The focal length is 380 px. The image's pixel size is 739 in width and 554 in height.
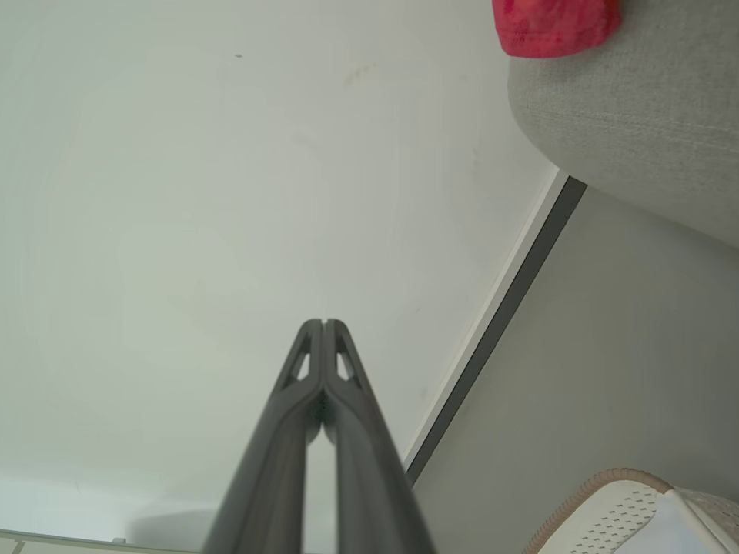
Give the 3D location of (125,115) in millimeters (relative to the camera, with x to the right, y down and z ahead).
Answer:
(-344, -231, 513)

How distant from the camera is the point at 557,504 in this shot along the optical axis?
0.580 metres

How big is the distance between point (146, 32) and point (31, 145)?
237mm

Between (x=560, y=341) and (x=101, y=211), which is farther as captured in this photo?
(x=560, y=341)

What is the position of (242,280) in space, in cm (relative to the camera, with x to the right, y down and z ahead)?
(-22.6, 0.5, 65.4)

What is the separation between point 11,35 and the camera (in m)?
0.444

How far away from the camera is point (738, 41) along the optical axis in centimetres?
16.9

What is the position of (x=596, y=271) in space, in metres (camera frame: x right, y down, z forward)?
(0.352, -0.008, 0.626)

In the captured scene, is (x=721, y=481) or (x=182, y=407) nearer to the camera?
(x=721, y=481)

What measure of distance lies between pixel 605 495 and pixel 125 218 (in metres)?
0.736

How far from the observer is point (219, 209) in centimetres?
59.4

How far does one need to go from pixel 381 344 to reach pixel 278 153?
40.7 cm

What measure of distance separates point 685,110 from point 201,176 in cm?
55.8

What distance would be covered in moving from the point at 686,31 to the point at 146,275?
0.696m

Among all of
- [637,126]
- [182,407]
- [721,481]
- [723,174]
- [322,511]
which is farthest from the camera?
[322,511]

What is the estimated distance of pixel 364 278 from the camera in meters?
0.689

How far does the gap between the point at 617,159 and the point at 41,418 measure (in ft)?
3.456

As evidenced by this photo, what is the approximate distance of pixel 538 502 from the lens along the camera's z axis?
0.615 m

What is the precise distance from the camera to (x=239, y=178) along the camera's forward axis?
22.79 inches

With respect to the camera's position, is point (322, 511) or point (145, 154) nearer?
point (145, 154)

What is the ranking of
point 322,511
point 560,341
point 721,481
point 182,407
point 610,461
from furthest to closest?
point 322,511
point 182,407
point 560,341
point 610,461
point 721,481

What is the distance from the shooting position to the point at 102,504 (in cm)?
87.0

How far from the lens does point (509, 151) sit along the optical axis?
0.628m
